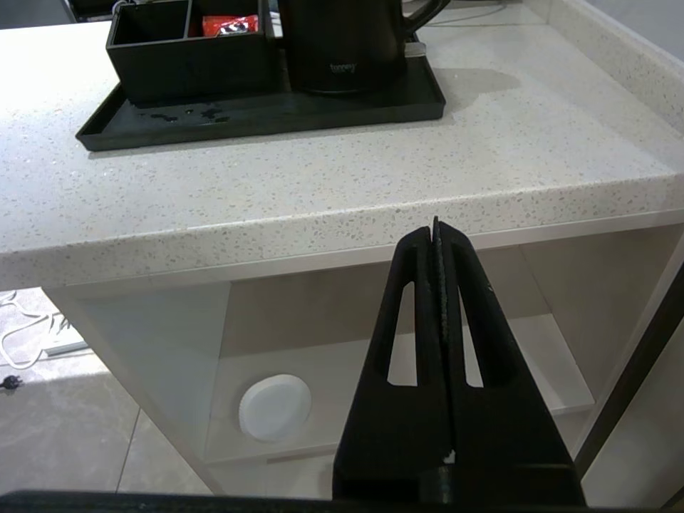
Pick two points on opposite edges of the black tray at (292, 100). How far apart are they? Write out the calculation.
Physical size ≈ 34.7 cm
Opposite edges: (87, 120), (439, 87)
Size in the image = √((439 - 87)² + (120 - 87)²) = 354 px
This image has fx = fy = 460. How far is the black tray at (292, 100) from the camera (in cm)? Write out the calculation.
Depth = focal length · physical size / size in the image = 460 · 34.7 / 354 = 45.1 cm
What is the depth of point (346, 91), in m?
0.487
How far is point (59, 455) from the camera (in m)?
1.087
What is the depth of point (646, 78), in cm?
45.2
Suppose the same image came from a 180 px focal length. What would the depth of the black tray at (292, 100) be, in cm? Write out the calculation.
Depth = focal length · physical size / size in the image = 180 · 34.7 / 354 = 17.6 cm
